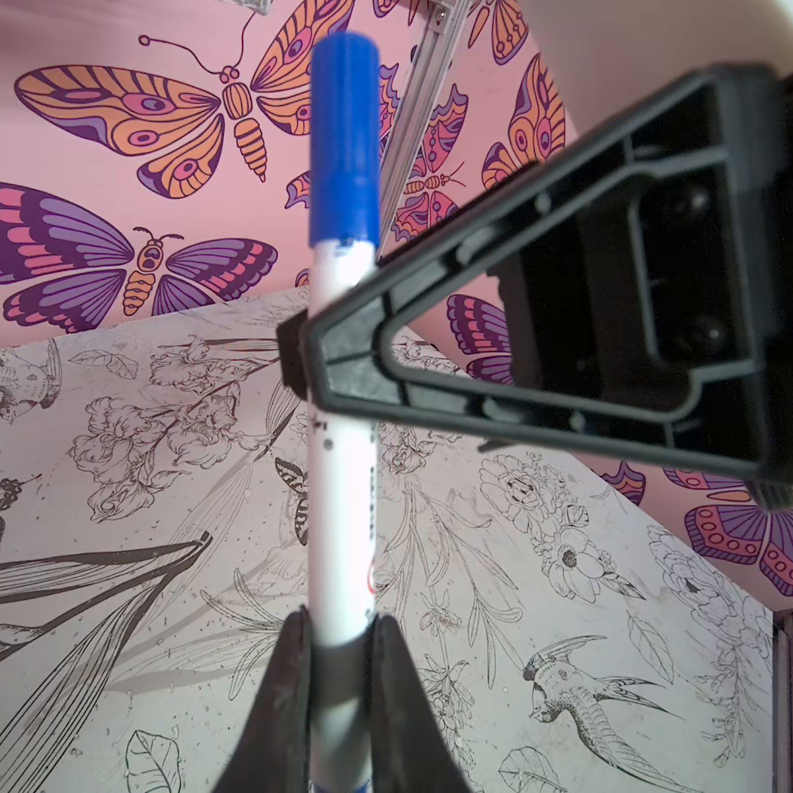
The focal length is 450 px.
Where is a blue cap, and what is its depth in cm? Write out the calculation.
Position in the image: (344, 56)
Endpoints: (311, 138), (378, 138)
Size in pixels = 378 - 311 = 67 px
Actual size ≈ 1.2 cm
Distance from the camera = focal length × actual size / size in pixels = 450 × 1.2 / 67 = 8.1 cm
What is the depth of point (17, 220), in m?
0.405
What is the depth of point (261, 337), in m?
0.587
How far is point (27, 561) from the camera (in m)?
0.313
